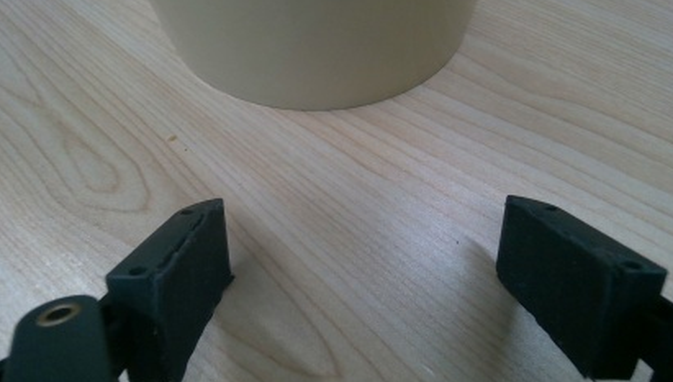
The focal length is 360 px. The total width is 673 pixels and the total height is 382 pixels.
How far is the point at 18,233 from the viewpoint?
10.6 centimetres

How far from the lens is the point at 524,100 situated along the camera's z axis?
0.13 metres

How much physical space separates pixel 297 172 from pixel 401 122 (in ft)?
0.14

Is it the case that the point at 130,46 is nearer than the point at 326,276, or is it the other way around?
the point at 326,276

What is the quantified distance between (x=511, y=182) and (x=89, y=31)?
0.593 ft

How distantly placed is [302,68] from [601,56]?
0.12 metres

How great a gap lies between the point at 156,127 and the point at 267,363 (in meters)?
0.09

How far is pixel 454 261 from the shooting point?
4.07 inches

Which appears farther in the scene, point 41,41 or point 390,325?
point 41,41

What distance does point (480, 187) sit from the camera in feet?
0.38

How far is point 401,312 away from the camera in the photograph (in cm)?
9.6

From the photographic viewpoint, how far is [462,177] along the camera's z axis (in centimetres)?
11.7

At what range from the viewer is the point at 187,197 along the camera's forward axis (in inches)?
4.44

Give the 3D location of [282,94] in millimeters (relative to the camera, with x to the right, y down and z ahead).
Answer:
(-19, -34, 125)

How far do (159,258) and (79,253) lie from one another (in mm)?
63

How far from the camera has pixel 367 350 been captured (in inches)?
3.61

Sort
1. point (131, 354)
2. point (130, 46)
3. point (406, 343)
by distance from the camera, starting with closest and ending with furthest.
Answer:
point (131, 354) → point (406, 343) → point (130, 46)

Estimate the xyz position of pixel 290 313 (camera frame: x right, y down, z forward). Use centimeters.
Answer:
(-1.2, 3.3, 9.6)

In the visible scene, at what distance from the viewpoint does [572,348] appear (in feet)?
0.22

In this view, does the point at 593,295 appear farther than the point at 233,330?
No

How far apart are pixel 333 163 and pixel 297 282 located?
0.04m

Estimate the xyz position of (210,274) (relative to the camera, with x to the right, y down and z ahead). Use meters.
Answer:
(-0.027, 0.018, 0.077)

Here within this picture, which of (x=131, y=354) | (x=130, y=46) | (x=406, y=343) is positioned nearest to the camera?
(x=131, y=354)
